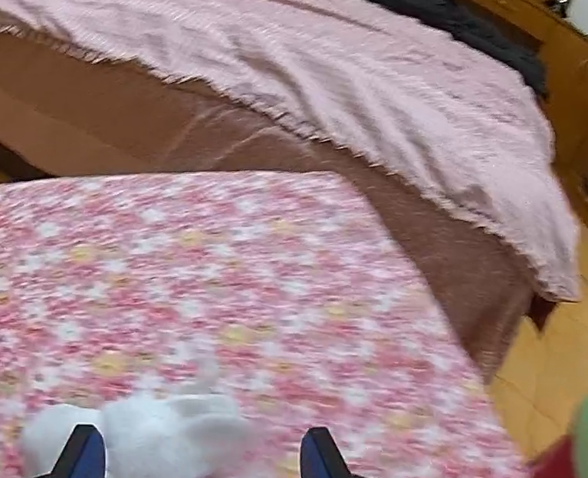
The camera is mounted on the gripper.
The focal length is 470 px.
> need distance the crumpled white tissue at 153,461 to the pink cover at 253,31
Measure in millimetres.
Straight line: 739 millimetres.
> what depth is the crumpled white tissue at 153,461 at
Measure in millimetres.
The crumpled white tissue at 153,461 sits about 133 millimetres away.
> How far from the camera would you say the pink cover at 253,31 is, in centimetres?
It's 74.1 centimetres away.
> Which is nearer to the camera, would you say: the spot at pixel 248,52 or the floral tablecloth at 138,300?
The closer one is the floral tablecloth at 138,300.
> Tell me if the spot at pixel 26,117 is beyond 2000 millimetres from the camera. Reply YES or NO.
NO
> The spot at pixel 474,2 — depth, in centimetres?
About 241.6 centimetres from the camera.
